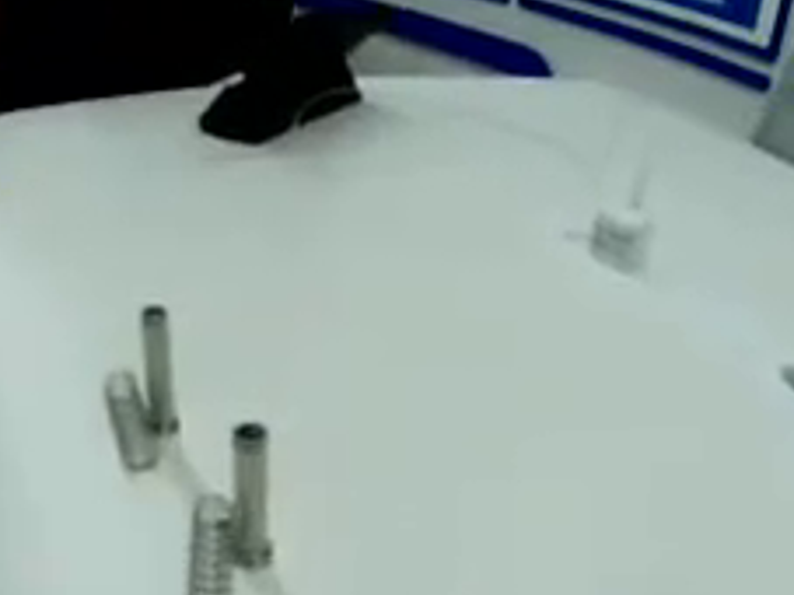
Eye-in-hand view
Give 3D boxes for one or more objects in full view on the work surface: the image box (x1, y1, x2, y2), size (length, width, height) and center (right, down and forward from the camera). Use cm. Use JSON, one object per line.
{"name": "metal pin", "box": [231, 424, 273, 567], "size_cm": [1.3, 1.0, 5.6], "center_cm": [-4.9, 6.8, 23.8]}

